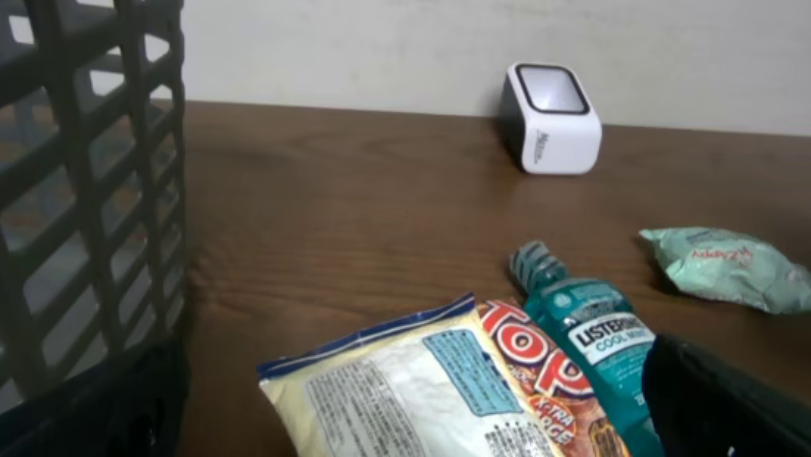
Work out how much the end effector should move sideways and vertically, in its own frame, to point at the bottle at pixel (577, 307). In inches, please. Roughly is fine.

4 right, then 5 down

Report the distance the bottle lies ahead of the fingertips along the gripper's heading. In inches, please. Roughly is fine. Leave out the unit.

6

